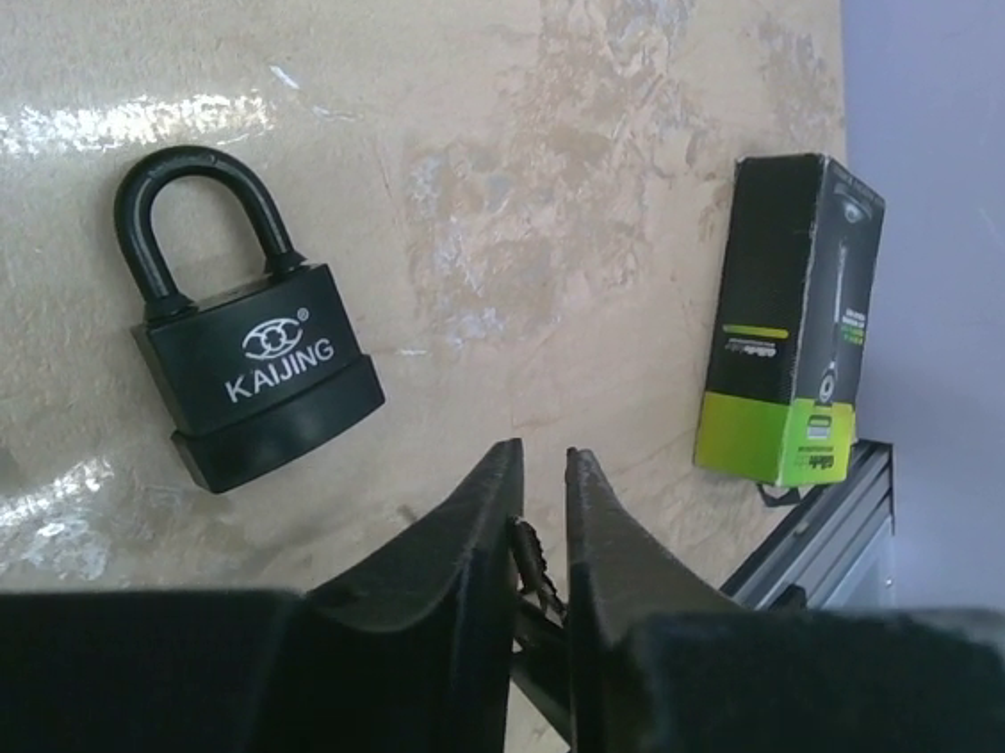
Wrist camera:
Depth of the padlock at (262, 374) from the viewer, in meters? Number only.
0.188
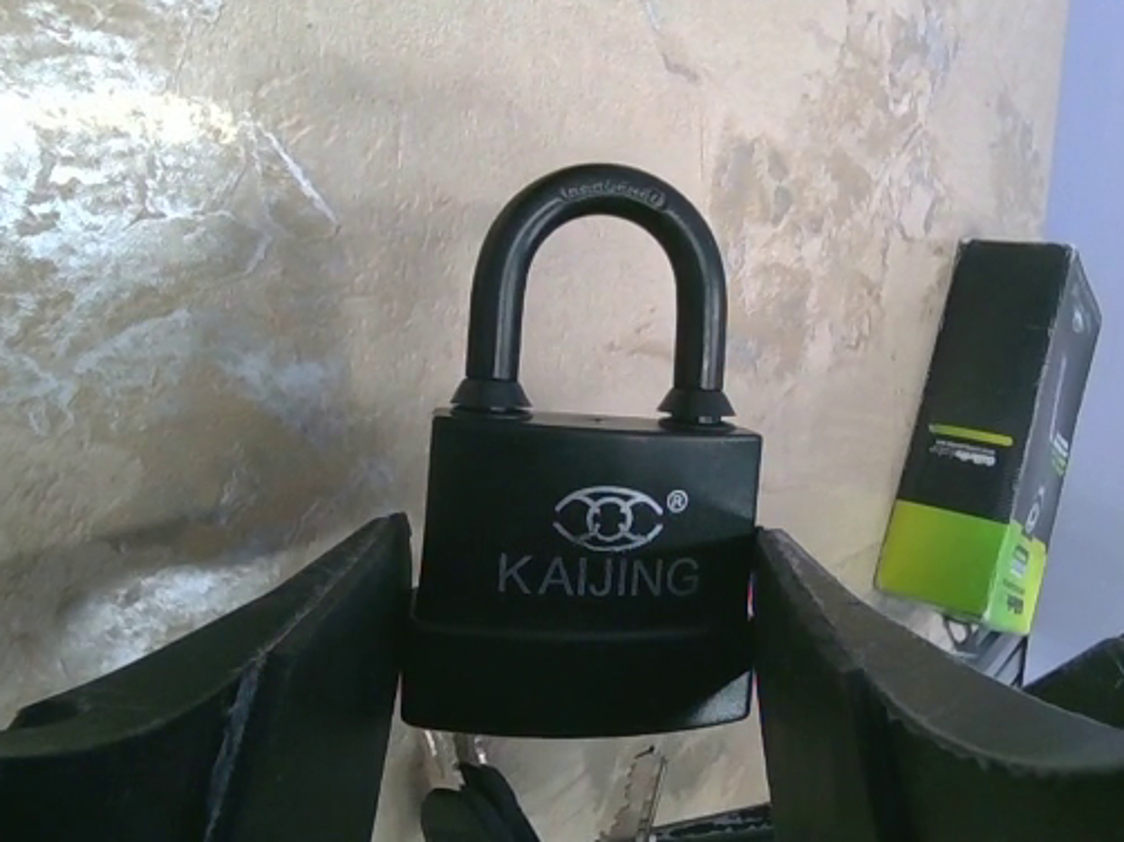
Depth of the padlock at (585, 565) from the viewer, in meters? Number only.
0.130
